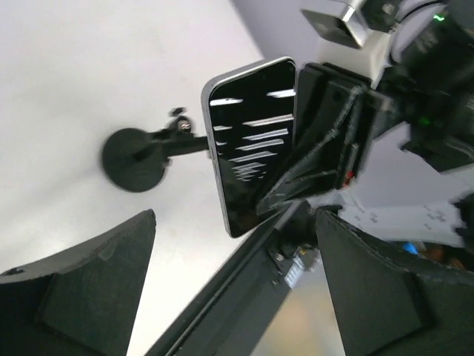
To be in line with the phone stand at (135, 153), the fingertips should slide 171 millimetres left.
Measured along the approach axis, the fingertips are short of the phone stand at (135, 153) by 263 millimetres.
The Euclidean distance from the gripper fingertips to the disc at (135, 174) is 374 millimetres.
